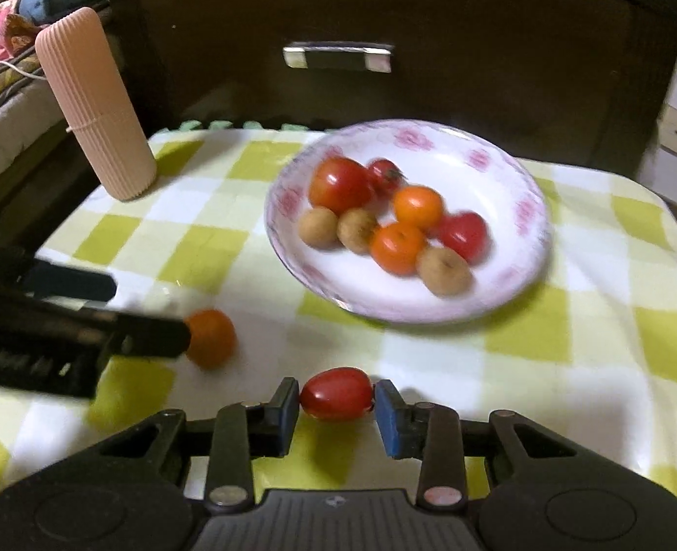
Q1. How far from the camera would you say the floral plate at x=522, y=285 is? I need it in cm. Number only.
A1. 17.4

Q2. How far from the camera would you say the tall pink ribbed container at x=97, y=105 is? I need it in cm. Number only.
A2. 22.5

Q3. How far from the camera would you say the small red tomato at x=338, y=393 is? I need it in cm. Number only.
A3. 13.4

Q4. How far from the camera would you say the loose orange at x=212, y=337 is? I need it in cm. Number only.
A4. 18.8

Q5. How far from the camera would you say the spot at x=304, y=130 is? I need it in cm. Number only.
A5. 34.1

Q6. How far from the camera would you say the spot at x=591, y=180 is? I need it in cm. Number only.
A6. 25.5

